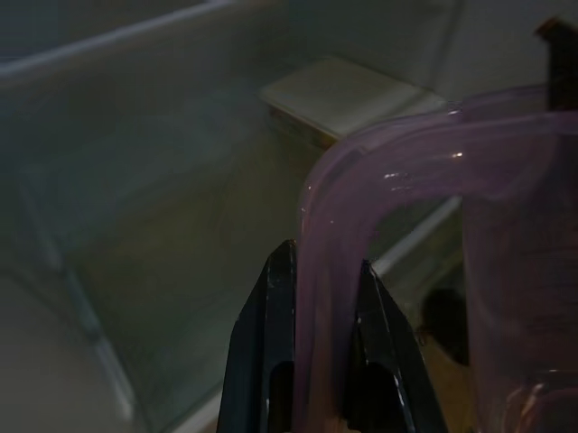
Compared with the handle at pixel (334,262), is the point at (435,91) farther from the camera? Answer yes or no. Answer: yes
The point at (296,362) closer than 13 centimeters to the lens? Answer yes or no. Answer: yes
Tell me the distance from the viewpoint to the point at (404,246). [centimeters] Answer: The camera is 31.5 centimeters from the point at (404,246).
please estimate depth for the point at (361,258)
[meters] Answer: 0.080 meters, roughly.
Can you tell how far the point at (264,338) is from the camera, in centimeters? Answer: Close to 6.8 centimeters.
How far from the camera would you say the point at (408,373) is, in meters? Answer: About 0.064 meters from the camera.
